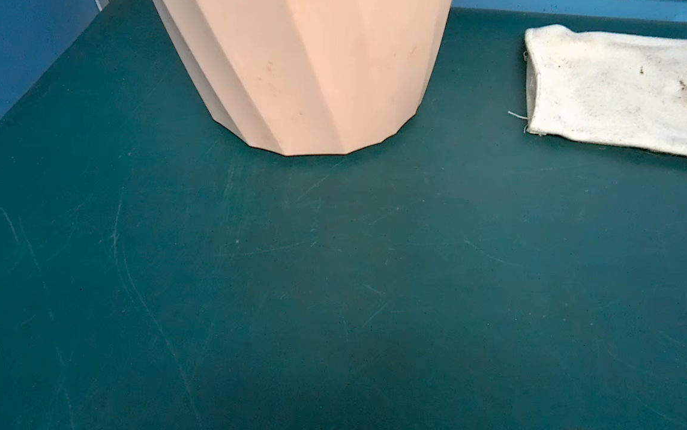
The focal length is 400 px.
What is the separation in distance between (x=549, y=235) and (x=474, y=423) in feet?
0.313

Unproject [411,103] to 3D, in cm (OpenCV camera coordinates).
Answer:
(4.0, -6.1, 23.0)

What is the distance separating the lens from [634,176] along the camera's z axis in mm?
219

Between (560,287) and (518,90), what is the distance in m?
0.138

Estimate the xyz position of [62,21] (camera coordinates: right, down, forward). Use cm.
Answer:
(-23.8, -15.5, 34.8)

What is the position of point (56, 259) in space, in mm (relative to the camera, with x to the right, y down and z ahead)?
(-137, 19, 201)

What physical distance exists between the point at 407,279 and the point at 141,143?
17.4 centimetres

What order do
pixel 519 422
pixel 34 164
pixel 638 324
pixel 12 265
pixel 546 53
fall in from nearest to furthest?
pixel 519 422, pixel 638 324, pixel 12 265, pixel 34 164, pixel 546 53

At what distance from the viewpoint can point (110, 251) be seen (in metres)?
0.202

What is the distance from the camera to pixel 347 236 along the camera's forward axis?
20.3cm

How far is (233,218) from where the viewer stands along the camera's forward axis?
21.1cm

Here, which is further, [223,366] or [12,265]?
[12,265]

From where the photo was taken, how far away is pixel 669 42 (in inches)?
10.50

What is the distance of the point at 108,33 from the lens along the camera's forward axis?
323 millimetres

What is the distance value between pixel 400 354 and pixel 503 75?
0.658ft

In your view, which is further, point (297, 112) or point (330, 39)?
point (297, 112)

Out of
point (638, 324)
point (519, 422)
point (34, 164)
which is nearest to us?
point (519, 422)

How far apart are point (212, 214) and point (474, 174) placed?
14.4 centimetres

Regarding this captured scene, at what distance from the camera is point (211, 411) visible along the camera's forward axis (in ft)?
0.524

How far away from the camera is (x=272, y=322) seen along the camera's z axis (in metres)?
0.179

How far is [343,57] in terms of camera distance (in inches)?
7.00

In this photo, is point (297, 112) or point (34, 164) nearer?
point (297, 112)

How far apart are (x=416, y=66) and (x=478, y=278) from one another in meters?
0.105
